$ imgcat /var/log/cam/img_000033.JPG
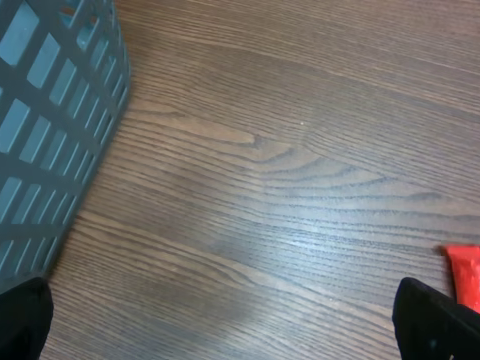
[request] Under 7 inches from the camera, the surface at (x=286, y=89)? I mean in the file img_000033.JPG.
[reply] no
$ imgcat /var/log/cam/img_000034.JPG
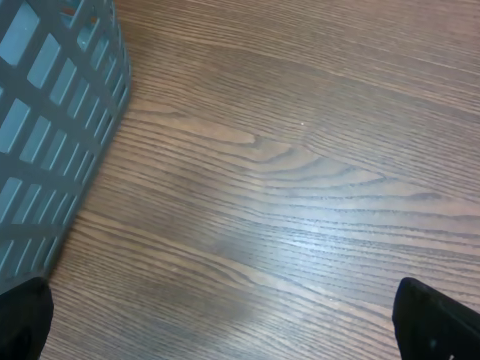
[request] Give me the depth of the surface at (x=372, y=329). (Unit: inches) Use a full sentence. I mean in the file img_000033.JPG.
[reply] Along the camera's viewing axis, the surface at (x=372, y=329) is 11.6 inches out.
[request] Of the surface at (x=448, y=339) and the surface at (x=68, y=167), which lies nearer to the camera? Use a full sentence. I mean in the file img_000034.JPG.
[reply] Of the surface at (x=448, y=339) and the surface at (x=68, y=167), nearest the camera position is the surface at (x=448, y=339).
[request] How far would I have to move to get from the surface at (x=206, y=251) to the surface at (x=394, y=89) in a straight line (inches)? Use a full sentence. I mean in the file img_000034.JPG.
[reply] The straight-line distance between the surface at (x=206, y=251) and the surface at (x=394, y=89) is 9.9 inches.
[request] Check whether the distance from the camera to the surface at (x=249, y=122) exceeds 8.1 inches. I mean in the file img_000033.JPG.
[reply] yes
